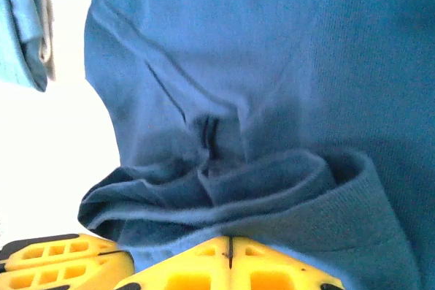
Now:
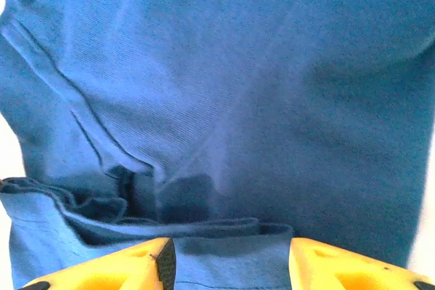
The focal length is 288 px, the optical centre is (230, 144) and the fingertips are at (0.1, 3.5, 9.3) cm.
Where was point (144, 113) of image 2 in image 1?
[222, 52]
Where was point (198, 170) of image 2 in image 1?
[285, 95]
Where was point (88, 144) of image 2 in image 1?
[171, 102]
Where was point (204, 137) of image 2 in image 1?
[288, 58]
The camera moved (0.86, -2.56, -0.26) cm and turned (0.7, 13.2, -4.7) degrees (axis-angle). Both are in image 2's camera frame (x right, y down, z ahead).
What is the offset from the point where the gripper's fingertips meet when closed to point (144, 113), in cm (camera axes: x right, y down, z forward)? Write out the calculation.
In image 1: (222, 52)
Lens distortion: small
Corrected for the turn = (222, 52) rotated by (-0.7, -13.2, 4.7) degrees = (162, 50)
Shift in y = 50 - 113 = -63 px
Pixels from centre = 50 - 144 = -94 px
Depth = (focal length · move down - pixels from centre · move ahead) / shift = (288 · (-2.56) - (-94) · (-0.26)) / (-63) = (-737.28 - 24.44) / (-63) = -761.72 / (-63) = 12.1 cm
Right of the camera = (x - centre x) · depth / focal length = (144 - 230) · 12.1 / 288 = -3.6 cm
Down from the camera = (y - centre y) · depth / focal length = (113 - 144) · 12.1 / 288 = -1.3 cm
Offset = (right, down, depth) - fingertips = (-3.6, -1.3, 12.1) - (0.1, 3.5, 9.3) = (-3.7, -4.8, 2.8) cm
Would the fingertips close on that exact spot? no
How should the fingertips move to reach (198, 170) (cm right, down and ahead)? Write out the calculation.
In image 1: (285, 95)
Lens distortion: small
Corrected for the turn = (285, 95) rotated by (-0.7, -13.2, 4.7) degrees = (222, 101)
Shift in y = 101 - 170 = -69 px
Pixels from centre = 101 - 144 = -43 px
Depth = (focal length · move down - pixels from centre · move ahead) / shift = (288 · (-2.56) - (-43) · (-0.26)) / (-69) = (-737.28 - 11.18) / (-69) = -748.46 / (-69) = 10.8 cm
Right of the camera = (x - centre x) · depth / focal length = (198 - 230) · 10.8 / 288 = -1.2 cm
Down from the camera = (y - centre y) · depth / focal length = (170 - 144) · 10.8 / 288 = 1.0 cm
Offset = (right, down, depth) - fingertips = (-1.2, 1.0, 10.8) - (0.1, 3.5, 9.3) = (-1.3, -2.5, 1.5) cm
Would the fingertips close on that exact spot? no
